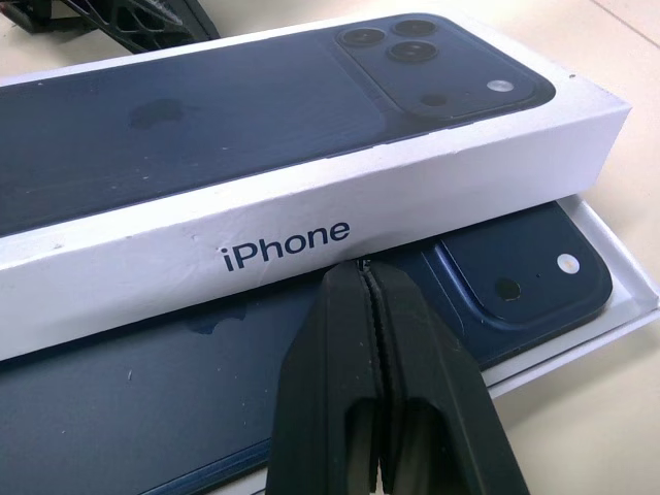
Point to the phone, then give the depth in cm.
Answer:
(516, 278), 10.6 cm

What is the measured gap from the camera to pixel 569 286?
105mm

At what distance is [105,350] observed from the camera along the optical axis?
95mm

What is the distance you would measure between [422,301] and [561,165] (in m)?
0.064

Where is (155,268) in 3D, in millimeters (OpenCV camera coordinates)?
(-36, 5, 86)

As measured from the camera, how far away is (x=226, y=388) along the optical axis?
0.089m

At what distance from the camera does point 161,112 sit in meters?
0.113

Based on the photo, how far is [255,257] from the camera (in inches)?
3.58

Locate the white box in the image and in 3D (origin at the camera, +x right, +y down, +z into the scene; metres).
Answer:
[609, 331], at (0.076, 0.023, 0.107)

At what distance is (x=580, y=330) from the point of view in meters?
0.105

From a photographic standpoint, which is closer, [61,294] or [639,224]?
[61,294]

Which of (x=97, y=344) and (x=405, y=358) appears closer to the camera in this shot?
(x=405, y=358)

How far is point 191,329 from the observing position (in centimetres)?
9.6

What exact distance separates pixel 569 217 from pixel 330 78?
0.081 meters

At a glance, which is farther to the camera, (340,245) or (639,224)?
(639,224)

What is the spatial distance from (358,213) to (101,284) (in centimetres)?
5.7

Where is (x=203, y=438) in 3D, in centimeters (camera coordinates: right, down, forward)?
(-2.5, 4.0, 8.4)

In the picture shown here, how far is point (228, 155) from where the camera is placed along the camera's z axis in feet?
0.312

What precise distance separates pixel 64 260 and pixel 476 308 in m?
0.094
